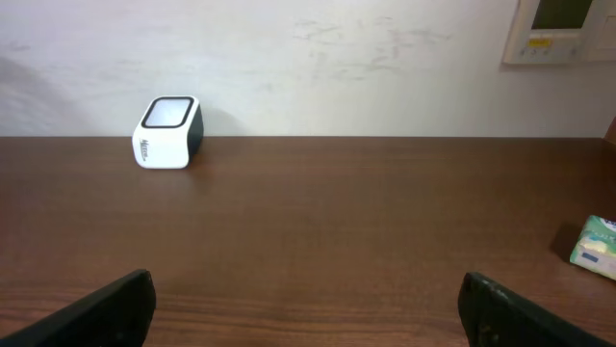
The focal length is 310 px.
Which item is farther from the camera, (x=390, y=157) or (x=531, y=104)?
(x=531, y=104)

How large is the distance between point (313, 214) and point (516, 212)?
0.27 m

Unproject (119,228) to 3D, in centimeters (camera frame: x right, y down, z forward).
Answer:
(-23.0, 7.0, 38.5)

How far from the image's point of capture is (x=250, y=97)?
23.65 inches

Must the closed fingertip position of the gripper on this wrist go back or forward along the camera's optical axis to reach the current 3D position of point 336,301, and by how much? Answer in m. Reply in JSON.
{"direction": "forward", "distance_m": 0.194}

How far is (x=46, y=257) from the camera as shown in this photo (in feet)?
1.12

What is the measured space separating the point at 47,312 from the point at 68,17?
50.9 cm

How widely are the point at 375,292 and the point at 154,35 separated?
21.75 inches

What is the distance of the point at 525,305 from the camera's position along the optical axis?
2.80 inches

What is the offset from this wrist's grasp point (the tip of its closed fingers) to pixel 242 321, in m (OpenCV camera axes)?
(-0.055, 0.095, 0.177)

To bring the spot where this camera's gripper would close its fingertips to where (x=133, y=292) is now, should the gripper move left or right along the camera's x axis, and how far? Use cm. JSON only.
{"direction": "left", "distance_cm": 4.6}

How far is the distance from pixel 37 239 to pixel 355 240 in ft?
1.24

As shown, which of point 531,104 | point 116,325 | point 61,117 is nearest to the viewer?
point 116,325

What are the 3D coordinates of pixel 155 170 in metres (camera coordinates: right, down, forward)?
(-0.248, -0.004, 0.516)

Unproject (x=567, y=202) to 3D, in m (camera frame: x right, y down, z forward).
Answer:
(0.360, 0.042, 0.424)

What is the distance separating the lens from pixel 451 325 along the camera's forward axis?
10.46 inches

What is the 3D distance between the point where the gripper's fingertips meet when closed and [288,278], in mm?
231

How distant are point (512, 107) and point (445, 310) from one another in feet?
1.58

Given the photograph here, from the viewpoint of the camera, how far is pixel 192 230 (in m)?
0.38

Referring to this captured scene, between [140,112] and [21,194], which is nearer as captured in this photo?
[21,194]

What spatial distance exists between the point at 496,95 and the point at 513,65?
0.06 metres

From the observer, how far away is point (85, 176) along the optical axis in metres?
0.50

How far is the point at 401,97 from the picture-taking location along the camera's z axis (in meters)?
0.59

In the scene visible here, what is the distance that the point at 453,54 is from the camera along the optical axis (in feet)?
1.80

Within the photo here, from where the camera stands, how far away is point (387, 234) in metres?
0.37

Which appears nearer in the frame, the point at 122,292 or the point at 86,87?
the point at 122,292

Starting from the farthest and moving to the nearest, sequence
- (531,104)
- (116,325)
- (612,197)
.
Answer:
(531,104), (612,197), (116,325)
